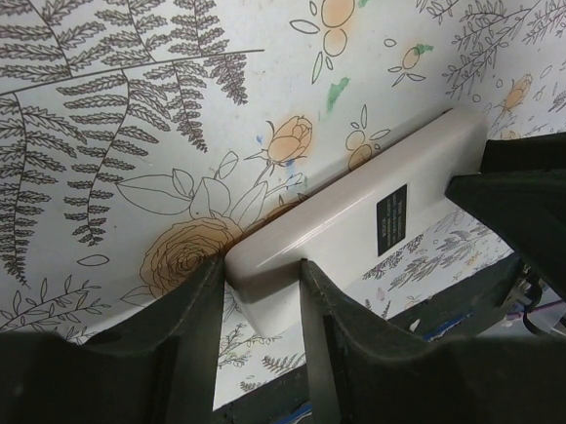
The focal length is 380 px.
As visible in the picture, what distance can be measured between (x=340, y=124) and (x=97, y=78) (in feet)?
0.28

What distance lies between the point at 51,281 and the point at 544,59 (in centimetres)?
24.1

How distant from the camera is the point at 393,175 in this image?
153mm

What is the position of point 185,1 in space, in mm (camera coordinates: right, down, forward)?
(-24, -53, 95)

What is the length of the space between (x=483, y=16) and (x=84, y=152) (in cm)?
15.8

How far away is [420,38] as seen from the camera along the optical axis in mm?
145

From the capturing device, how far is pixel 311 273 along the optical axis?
123mm

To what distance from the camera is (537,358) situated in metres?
0.03

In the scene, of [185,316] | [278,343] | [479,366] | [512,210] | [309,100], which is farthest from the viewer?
[278,343]

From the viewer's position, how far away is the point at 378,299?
24.4 centimetres

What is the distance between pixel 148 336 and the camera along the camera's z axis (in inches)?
2.84

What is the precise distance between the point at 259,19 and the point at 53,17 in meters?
0.05

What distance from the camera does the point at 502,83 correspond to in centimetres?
19.0

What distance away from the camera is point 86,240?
11.3 cm

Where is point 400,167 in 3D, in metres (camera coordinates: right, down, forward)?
(0.047, -0.018, 0.155)

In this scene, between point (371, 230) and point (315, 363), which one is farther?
point (371, 230)

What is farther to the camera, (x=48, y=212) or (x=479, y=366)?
(x=48, y=212)

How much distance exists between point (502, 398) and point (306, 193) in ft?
0.42

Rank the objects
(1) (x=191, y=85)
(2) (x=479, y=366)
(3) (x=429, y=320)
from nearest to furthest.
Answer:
(2) (x=479, y=366) → (1) (x=191, y=85) → (3) (x=429, y=320)

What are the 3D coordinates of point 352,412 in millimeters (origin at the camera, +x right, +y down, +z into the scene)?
(12, 34, 64)

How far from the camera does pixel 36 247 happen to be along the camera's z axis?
0.11m

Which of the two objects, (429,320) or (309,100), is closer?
(309,100)

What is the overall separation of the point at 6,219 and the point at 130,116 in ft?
0.14
